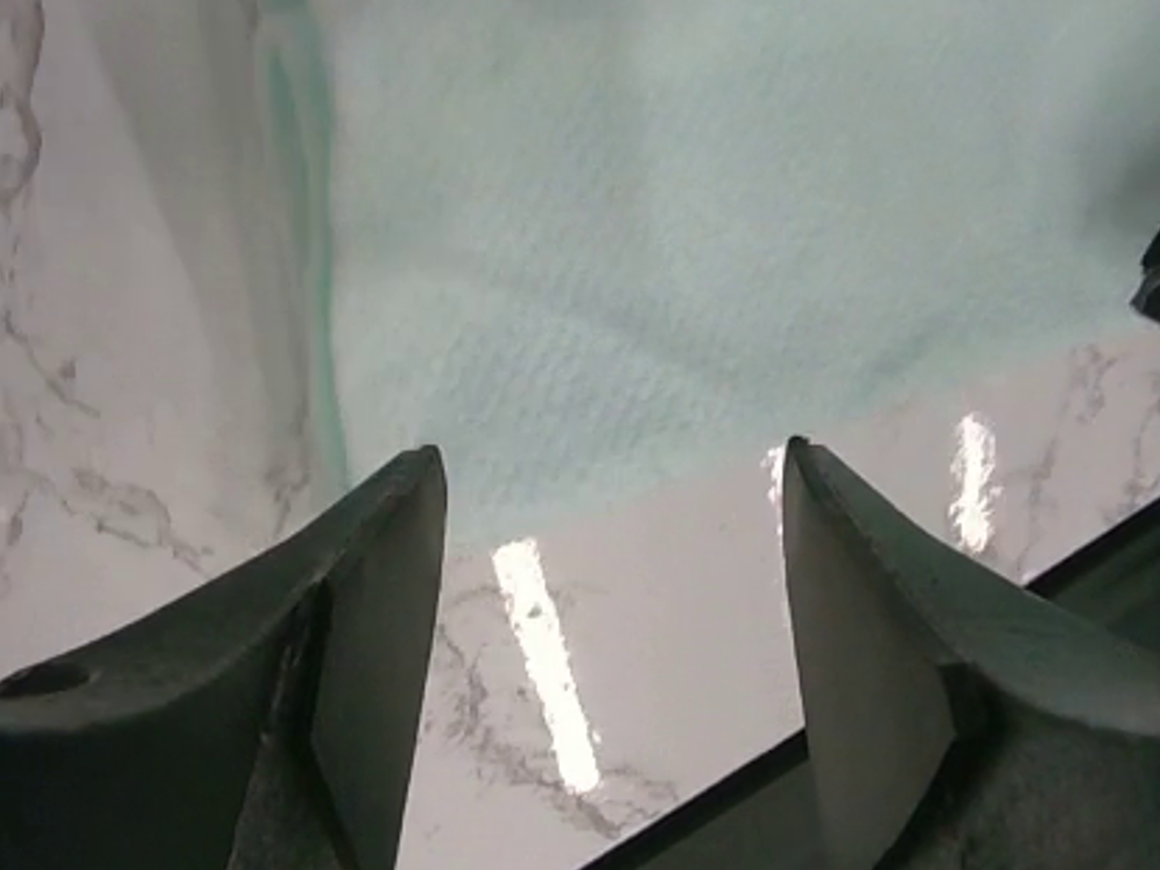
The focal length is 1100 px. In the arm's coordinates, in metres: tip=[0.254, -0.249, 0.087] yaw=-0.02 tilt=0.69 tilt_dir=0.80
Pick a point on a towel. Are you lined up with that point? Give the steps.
Towel: pixel (694, 149)
Where the gripper would land if lowered vertically: (407, 293)
Error right in the picture ≈ 0.066 m
Error up in the picture ≈ 0.021 m
Picture right, in the arm's axes = (cos(yaw), sin(yaw)) = (cos(-0.02), sin(-0.02)) = (1.000, -0.020)
Picture up, in the arm's axes = (-sin(yaw), cos(yaw)) = (0.020, 1.000)
Move = error right × picture right + error up × picture up = 0.066 × (1.000, -0.020) + 0.021 × (0.020, 1.000) = (0.066, 0.020) m
New position = tip + move = (0.254, -0.249) + (0.066, 0.020) = (0.320, -0.229) m
Distance to move = √(0.066² + 0.020²) = 0.069 m
Lined up (within 0.02 m)? 0.069 ≥ 0.02, so no
